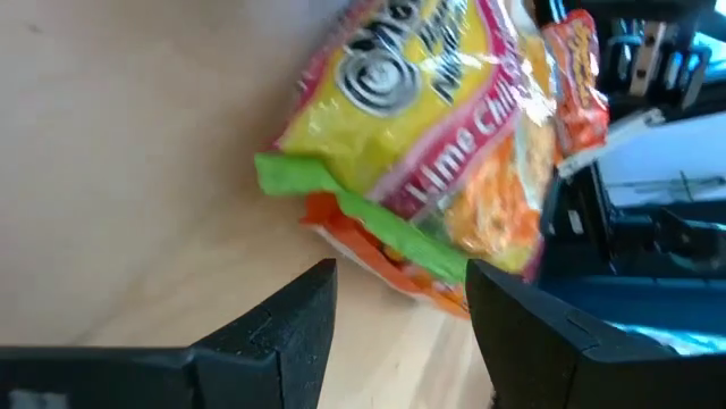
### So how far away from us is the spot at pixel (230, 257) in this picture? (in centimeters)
~12.9 cm

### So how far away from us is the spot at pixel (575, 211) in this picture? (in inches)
~24.1 in

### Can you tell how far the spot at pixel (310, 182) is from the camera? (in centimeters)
~12.4 cm

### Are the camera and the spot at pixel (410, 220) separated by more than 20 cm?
No

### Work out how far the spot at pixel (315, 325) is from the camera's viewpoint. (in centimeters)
~7.9 cm

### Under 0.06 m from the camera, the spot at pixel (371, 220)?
No

